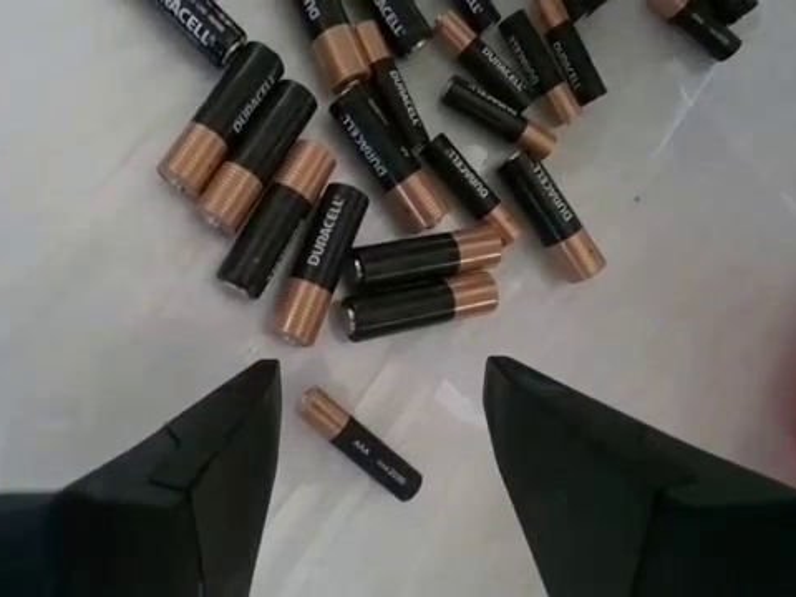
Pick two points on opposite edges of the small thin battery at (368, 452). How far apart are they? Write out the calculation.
Physical size ≈ 4.4 cm
Edge pixels: (303, 397), (417, 494)
Size in pixels = √((417 − 303)² + (494 − 397)²) = 150 px
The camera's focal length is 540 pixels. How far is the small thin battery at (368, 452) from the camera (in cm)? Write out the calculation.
Distance = focal length × physical size ÷ size in pixels = 540 × 4.4 ÷ 150 = 15.8 cm
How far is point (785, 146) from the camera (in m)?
0.233
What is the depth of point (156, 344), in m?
0.150
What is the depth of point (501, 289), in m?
0.183
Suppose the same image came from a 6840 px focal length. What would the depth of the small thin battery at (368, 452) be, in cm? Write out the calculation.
Distance = focal length × physical size ÷ size in pixels = 6840 × 4.4 ÷ 150 = 200.6 cm
